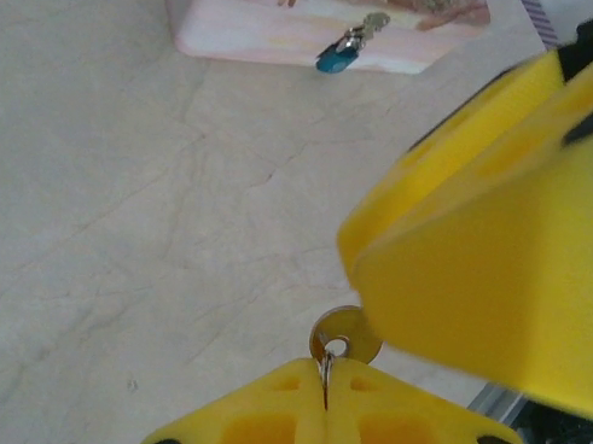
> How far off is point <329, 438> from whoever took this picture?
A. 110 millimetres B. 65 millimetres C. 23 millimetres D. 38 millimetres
B. 65 millimetres
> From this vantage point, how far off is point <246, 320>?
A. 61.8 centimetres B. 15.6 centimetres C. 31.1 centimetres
C. 31.1 centimetres
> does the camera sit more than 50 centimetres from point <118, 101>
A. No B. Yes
A. No
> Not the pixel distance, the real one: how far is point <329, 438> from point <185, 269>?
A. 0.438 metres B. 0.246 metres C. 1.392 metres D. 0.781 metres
B. 0.246 metres
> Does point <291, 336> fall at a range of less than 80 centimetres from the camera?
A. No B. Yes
B. Yes
